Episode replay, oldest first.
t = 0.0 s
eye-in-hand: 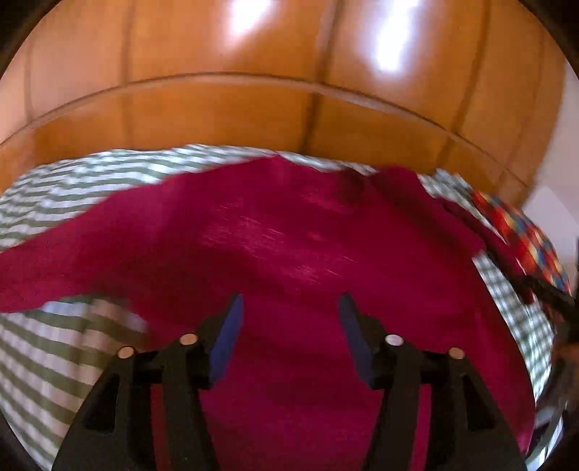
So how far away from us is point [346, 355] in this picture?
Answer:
~16.2 cm
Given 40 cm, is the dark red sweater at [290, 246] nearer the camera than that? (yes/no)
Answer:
Yes
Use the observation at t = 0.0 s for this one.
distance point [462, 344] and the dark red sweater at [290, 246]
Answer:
~22.6 cm
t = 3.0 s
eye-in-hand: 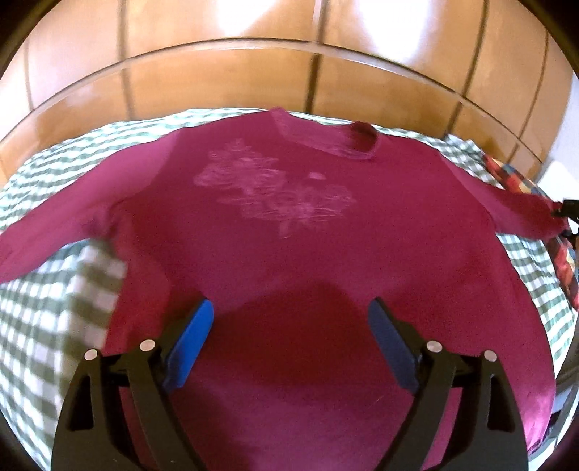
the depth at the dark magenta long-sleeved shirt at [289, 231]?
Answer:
~16.3 cm
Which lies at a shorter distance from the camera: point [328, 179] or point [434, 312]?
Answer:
Point [434, 312]
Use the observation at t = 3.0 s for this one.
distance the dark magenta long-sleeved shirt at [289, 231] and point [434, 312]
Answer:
~12.5 cm
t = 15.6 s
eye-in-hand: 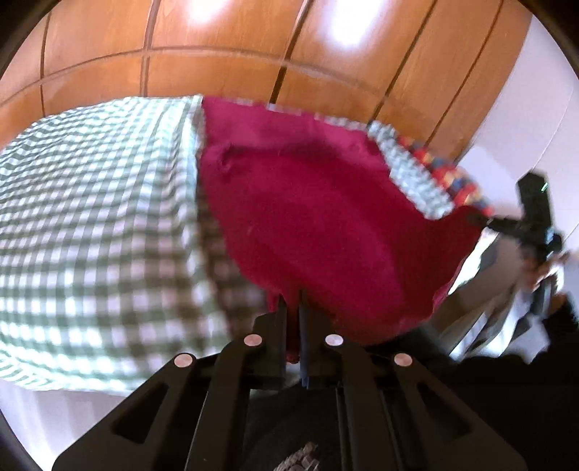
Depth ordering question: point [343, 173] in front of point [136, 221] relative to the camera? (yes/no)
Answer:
No
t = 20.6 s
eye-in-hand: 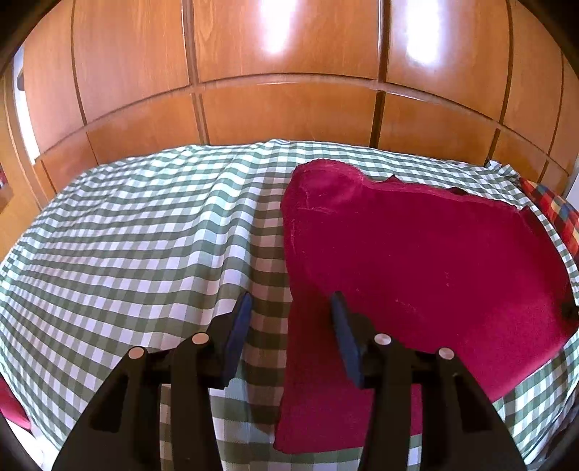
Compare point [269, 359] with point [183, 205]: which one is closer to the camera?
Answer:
Point [269, 359]
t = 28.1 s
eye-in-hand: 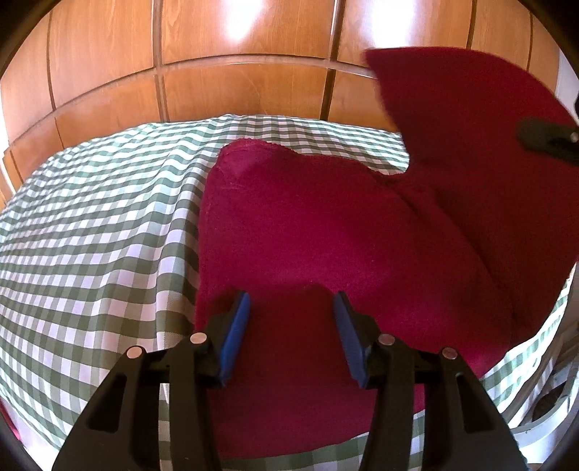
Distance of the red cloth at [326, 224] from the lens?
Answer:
~17.3 cm
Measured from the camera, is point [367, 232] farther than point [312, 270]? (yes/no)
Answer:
Yes
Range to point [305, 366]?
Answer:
~10.4 cm
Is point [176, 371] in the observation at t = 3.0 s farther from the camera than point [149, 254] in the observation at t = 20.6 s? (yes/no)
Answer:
No
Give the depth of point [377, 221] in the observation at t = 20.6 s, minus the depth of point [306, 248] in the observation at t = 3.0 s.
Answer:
5.0 cm
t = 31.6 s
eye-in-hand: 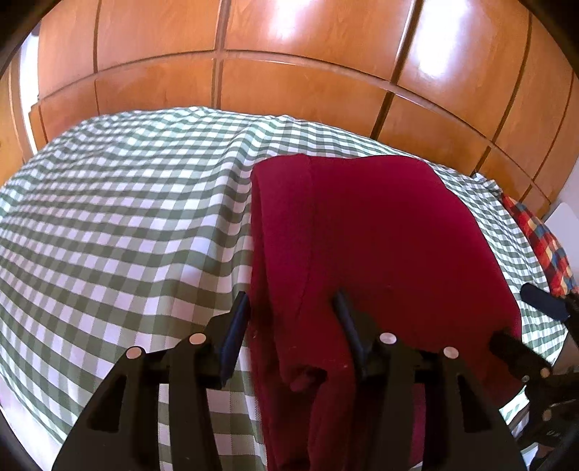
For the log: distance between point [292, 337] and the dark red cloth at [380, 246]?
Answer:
~9.0 cm
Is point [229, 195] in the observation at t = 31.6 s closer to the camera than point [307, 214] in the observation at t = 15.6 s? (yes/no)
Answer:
Yes
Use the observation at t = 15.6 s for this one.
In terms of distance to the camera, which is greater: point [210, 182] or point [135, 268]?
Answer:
Point [210, 182]
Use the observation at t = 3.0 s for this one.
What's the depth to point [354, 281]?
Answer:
~14.5 cm
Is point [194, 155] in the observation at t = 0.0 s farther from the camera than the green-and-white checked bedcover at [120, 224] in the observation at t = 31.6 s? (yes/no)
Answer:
Yes
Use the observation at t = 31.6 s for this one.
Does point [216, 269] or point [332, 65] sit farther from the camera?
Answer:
Point [332, 65]
